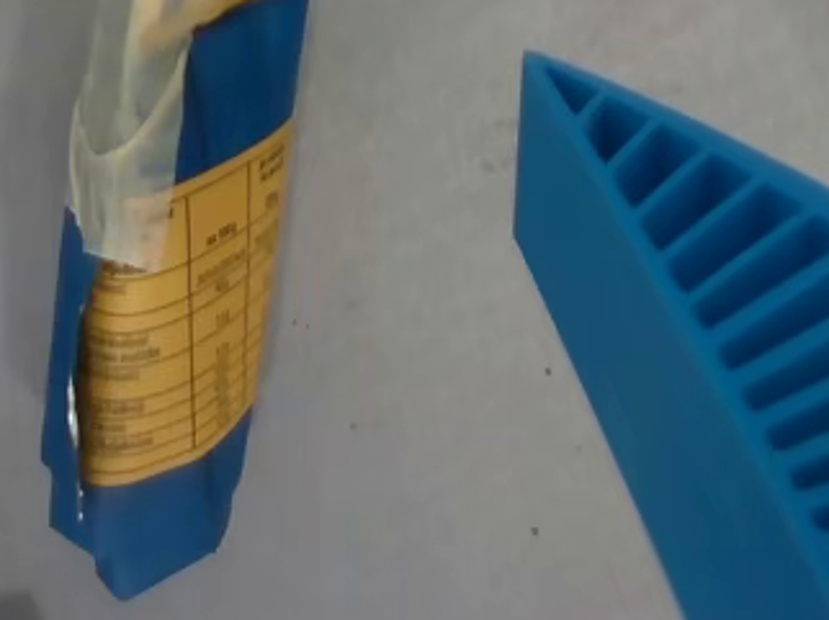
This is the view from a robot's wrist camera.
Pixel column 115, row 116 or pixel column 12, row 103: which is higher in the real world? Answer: pixel column 115, row 116
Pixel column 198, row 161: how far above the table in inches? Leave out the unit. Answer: 1.2
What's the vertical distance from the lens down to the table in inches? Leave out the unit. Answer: 9.1
